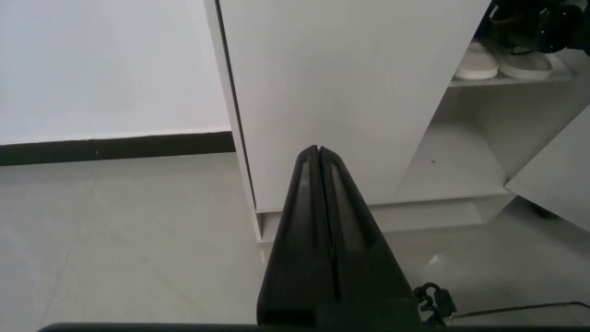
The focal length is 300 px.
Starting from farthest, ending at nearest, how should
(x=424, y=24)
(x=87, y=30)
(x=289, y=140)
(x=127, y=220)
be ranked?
(x=127, y=220)
(x=87, y=30)
(x=289, y=140)
(x=424, y=24)

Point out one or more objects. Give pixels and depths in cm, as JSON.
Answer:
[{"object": "floor", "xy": [120, 240], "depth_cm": 60.5}]

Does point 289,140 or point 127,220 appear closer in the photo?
point 289,140

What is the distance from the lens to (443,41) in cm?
28.6

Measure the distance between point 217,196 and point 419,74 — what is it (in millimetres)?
483

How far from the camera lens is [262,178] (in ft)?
1.387

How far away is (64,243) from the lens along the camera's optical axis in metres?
0.600

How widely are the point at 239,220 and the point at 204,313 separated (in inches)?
7.18

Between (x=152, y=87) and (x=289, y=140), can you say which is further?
(x=152, y=87)

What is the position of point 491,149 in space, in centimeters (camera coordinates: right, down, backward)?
(37.4, -3.6, -56.1)

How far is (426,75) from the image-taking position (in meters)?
0.315

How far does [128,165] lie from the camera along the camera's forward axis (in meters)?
0.699

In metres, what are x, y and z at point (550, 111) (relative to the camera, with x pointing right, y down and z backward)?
(0.373, -0.084, -0.431)

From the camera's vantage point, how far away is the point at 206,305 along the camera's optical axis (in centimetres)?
54.1

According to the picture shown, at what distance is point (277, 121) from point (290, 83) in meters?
0.052

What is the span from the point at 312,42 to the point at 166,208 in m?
0.507

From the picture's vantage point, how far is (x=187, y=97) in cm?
60.7

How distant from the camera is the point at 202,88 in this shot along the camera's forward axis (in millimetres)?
593
